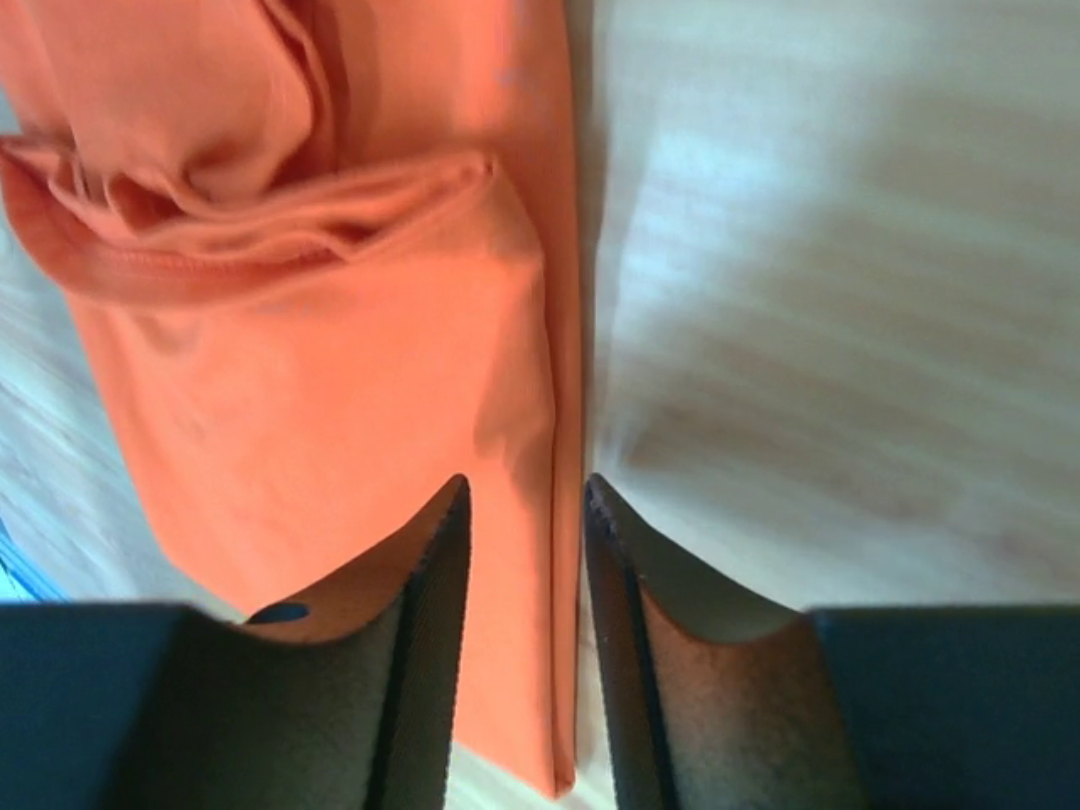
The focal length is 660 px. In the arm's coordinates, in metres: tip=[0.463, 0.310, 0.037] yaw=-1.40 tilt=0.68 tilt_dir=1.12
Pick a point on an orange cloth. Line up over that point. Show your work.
Orange cloth: pixel (294, 210)
Where the gripper would land: (534, 485)
Error right in the image ≈ -0.048 m
Error up in the image ≈ 0.060 m
Image right, in the arm's axes = (cos(yaw), sin(yaw)) = (cos(-1.40), sin(-1.40)) = (0.170, -0.985)
Image up, in the arm's axes = (-sin(yaw), cos(yaw)) = (0.985, 0.170)
Move = error right × image right + error up × image up = -0.048 × (0.170, -0.985) + 0.060 × (0.985, 0.170) = (0.051, 0.057) m
Target = tip + move = (0.463, 0.310) + (0.051, 0.057) = (0.514, 0.367) m
Length of the move = √(0.051² + 0.057²) = 0.076 m
Lined up before moving (within 0.02 m)? 0.076 ≥ 0.02, so no
